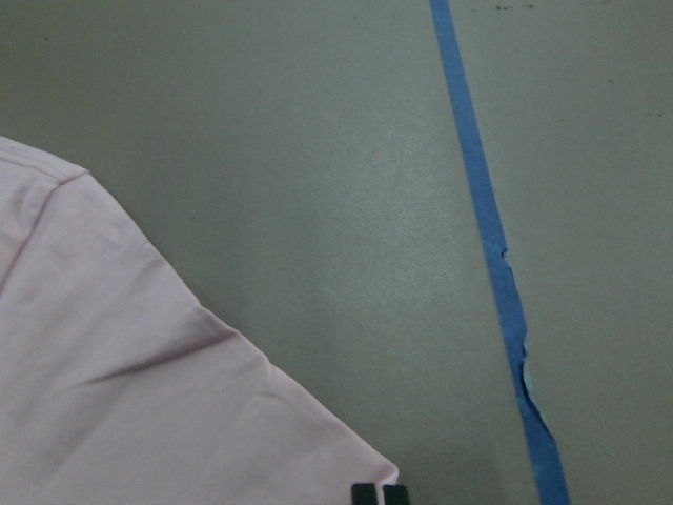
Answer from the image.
Query: Compute the depth of the spot at 57,98 in camera coordinates. Round it. Reply in plain English.
Result: Its depth is about 24 centimeters.
Query: Compute the depth of the spot at 535,234 in camera coordinates. Round it. Reply in plain English.
Result: Its depth is about 21 centimeters.
Query: Compute the depth of the spot at 615,226 in camera coordinates. Round it. Reply in plain English.
Result: Its depth is about 21 centimeters.
Query: Compute the depth of the spot at 6,275 in camera coordinates. Round it. Reply in plain English.
Result: Its depth is about 20 centimeters.
Query: Compute the depth of the spot at 598,277 in camera coordinates. Round it. Reply in plain English.
Result: Its depth is about 20 centimeters.
Query: Compute the depth of the spot at 98,273 in camera coordinates. Round it. Reply in plain English.
Result: Its depth is about 20 centimeters.
